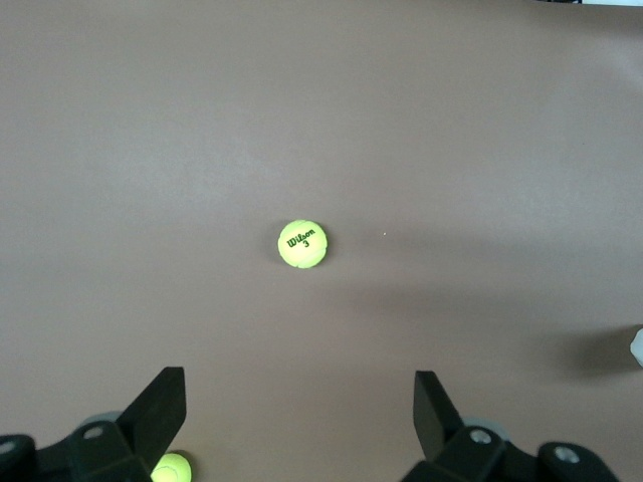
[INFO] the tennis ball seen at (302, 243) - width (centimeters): 6.8
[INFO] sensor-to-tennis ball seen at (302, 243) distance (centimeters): 52.9
